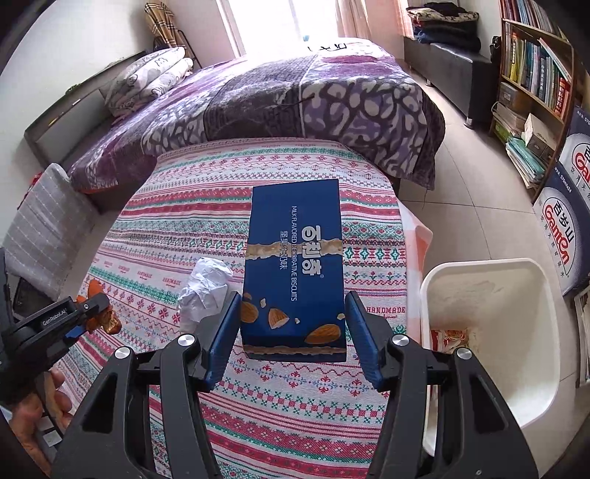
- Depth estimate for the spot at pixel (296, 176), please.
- 14.1 in.
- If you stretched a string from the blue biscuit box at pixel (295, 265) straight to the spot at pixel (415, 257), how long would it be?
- 7.4 in.
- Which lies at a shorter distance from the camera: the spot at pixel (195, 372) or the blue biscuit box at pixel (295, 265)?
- The spot at pixel (195, 372).
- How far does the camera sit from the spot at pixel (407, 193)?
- 25.1 in.
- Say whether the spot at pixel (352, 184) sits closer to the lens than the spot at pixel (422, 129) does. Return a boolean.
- True
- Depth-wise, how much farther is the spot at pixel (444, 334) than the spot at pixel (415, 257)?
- 4.2 in.
